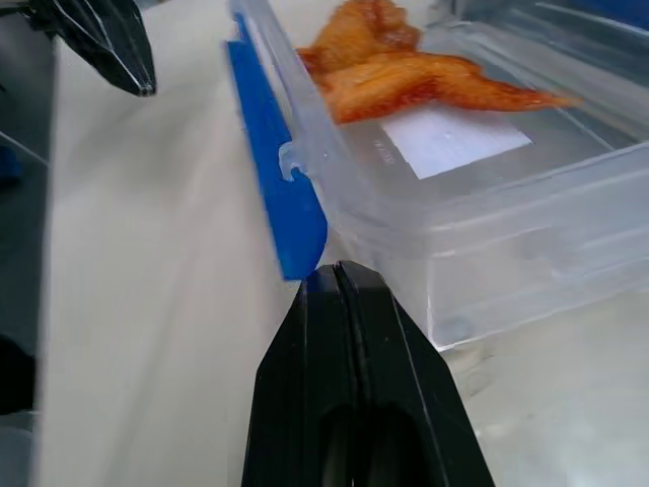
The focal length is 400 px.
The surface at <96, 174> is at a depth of 266 mm.
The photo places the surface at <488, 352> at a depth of 133 mm.
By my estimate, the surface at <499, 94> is 170 mm from the camera.
